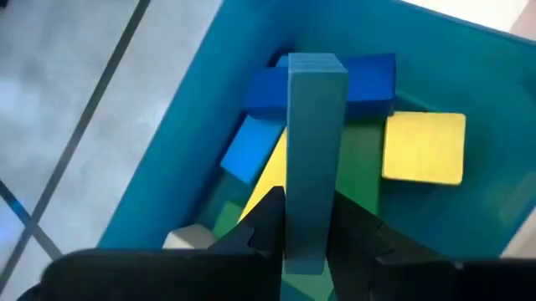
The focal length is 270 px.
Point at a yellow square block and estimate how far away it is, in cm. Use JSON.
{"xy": [425, 148], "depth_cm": 10.9}
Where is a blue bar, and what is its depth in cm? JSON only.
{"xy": [368, 79], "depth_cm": 11.1}
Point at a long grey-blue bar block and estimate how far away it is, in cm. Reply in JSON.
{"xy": [316, 125], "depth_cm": 6.4}
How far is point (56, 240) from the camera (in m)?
0.268
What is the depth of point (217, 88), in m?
0.134
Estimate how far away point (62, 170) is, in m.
0.276
